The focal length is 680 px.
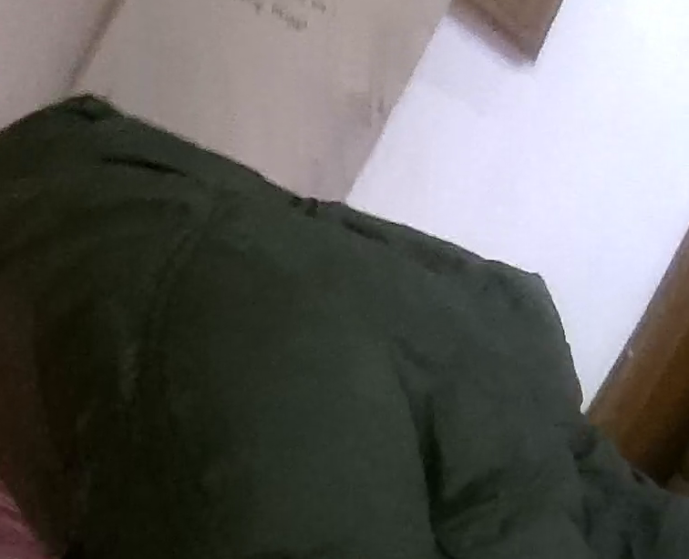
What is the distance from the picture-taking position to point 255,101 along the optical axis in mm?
444

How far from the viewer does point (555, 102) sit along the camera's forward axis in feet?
2.150

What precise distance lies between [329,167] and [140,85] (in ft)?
0.571

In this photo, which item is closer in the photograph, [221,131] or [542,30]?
[221,131]

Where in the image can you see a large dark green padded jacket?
(245,351)

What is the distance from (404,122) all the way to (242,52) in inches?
7.27

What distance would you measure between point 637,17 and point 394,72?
363mm

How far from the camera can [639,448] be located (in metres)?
1.196

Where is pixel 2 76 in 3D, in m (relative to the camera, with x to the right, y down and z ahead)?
(-0.201, -0.129, 0.355)

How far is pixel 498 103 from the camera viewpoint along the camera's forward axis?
613 mm

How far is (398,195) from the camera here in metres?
0.594

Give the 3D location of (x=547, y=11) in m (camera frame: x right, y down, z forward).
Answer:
(0.191, -0.255, 0.577)

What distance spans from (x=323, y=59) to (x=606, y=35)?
0.371m

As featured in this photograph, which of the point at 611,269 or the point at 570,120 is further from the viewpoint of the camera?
the point at 611,269

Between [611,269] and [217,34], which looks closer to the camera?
[217,34]

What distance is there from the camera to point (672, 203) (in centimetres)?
88.9

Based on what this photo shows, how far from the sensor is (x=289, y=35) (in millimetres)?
431

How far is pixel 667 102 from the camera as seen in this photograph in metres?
0.773
